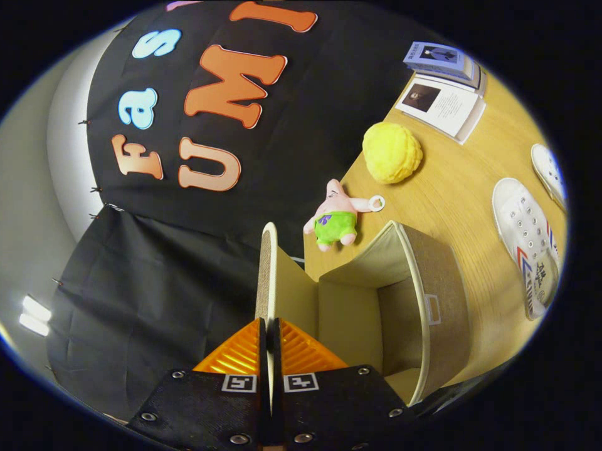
Let me know the depth of the point at (x=301, y=88). I need it in centimetres. Answer in a sentence.
Answer: The point at (x=301, y=88) has a depth from the camera of 54.4 cm.
The point at (x=229, y=285): more than 200 cm from the lens or not?
Answer: No
Tell me the distance from the viewpoint to the point at (x=145, y=148). I need it in centimetres. Answer in a sentence.
Answer: The camera is separated from the point at (x=145, y=148) by 68.2 cm.
Report the depth value at the point at (x=180, y=178). I need it in centimetres. Answer in a sentence.
Answer: From where the picture was taken, the point at (x=180, y=178) is about 83.2 cm away.
Estimate how far from the lens the point at (x=209, y=191) is. I need it in centimetres. Answer in a sentence.
Answer: The camera depth at the point at (x=209, y=191) is 89.5 cm.
200 cm: is the point at (x=296, y=202) farther than that from the camera?
Answer: No
Where along the depth axis is the point at (x=147, y=366), counting from the camera? I need it in centimetres. Answer in a sentence.
Answer: The camera depth at the point at (x=147, y=366) is 44.2 cm.
